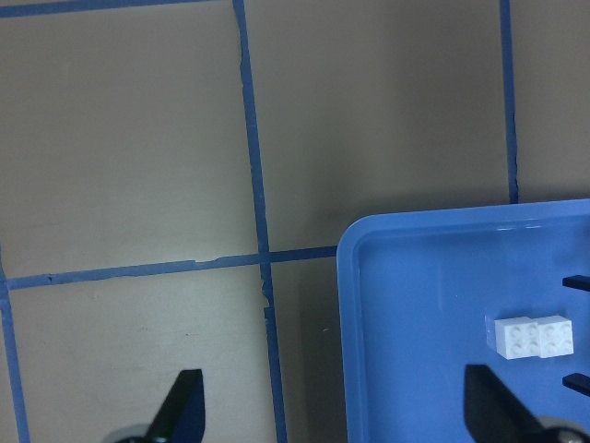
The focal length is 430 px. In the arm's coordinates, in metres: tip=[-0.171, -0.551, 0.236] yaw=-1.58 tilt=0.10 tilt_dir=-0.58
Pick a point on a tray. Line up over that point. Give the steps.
Tray: pixel (414, 314)
Going straight down, the gripper lands at: (298, 278)
Error right in the image ≈ 0.109 m
Error up in the image ≈ -0.038 m
Image right, in the arm's axes = (cos(yaw), sin(yaw)) = (cos(-1.58), sin(-1.58)) = (-0.009, -1.000)
Image up, in the arm's axes = (-sin(yaw), cos(yaw)) = (1.000, -0.009)
Move = error right × image right + error up × image up = 0.109 × (-0.009, -1.000) + (-0.038) × (1.000, -0.009) = (-0.039, -0.109) m
Goal = tip + move = (-0.171, -0.551) + (-0.039, -0.109) = (-0.210, -0.660) m
Distance to move = √((-0.039)² + (-0.109)²) = 0.116 m
Lined up before the move (within 0.02 m)? 0.116 ≥ 0.02, so no
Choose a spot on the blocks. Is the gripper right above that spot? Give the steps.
Blocks: pixel (528, 336)
Going straight down, the gripper lands at: (298, 278)
Error right in the image ≈ 0.210 m
Error up in the image ≈ -0.057 m
Image right, in the arm's axes = (cos(yaw), sin(yaw)) = (cos(-1.58), sin(-1.58)) = (-0.009, -1.000)
Image up, in the arm's axes = (-sin(yaw), cos(yaw)) = (1.000, -0.009)
Move = error right × image right + error up × image up = 0.210 × (-0.009, -1.000) + (-0.057) × (1.000, -0.009) = (-0.059, -0.209) m
Goal = tip + move = (-0.171, -0.551) + (-0.059, -0.209) = (-0.230, -0.760) m
Distance to move = √((-0.059)² + (-0.209)²) = 0.217 m
Lined up (within 0.02 m)? 0.217 ≥ 0.02, so no
